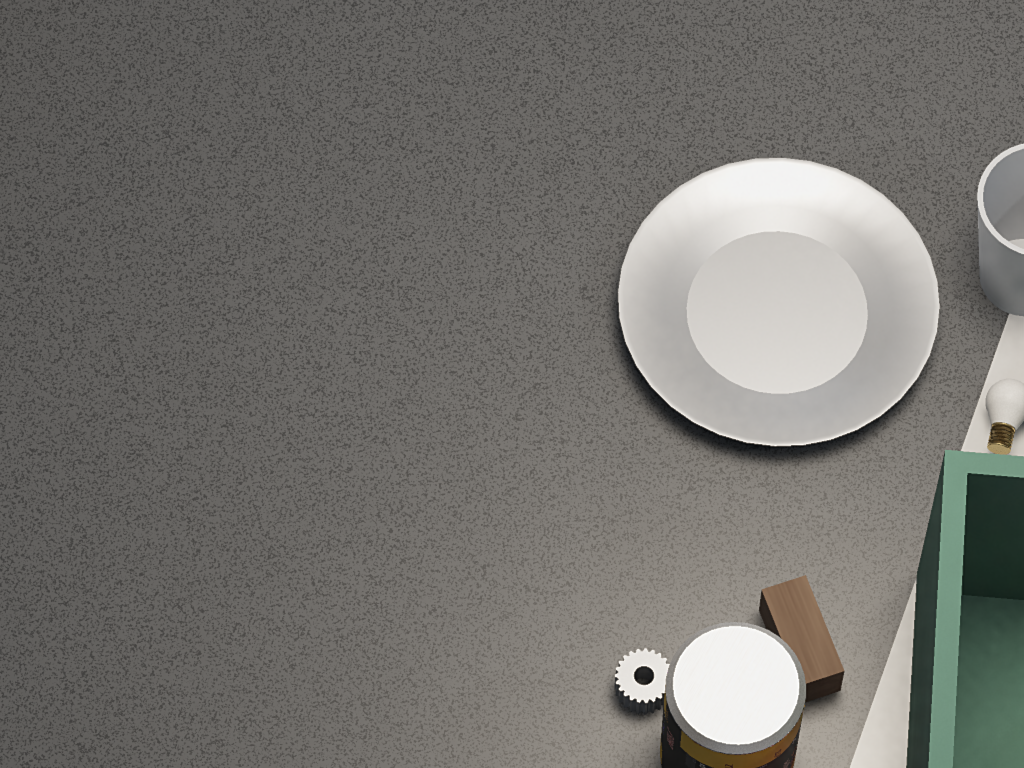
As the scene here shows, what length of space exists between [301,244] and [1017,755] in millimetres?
511

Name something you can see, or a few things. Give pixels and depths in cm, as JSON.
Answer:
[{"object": "plate", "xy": [778, 301], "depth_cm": 229.5}, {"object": "bulb", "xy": [1004, 413], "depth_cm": 224.3}]

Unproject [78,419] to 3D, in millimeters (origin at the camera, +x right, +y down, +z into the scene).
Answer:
(-248, 20, 2270)

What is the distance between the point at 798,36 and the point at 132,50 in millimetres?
398

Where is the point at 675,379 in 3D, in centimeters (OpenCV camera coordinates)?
(9.3, -0.3, 226.2)

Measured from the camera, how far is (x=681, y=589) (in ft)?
7.296

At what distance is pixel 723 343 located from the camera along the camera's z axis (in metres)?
2.284

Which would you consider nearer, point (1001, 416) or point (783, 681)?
point (783, 681)

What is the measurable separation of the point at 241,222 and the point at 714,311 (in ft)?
0.925

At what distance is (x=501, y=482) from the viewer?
2.252 metres

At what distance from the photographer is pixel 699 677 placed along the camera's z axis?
6.838ft

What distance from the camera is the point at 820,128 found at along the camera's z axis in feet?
7.701

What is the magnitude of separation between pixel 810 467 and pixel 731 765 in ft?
0.767

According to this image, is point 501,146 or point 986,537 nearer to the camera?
point 986,537

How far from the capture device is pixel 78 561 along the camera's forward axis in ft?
7.327

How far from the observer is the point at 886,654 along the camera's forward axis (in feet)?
7.240

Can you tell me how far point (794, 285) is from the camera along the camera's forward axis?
229.9cm
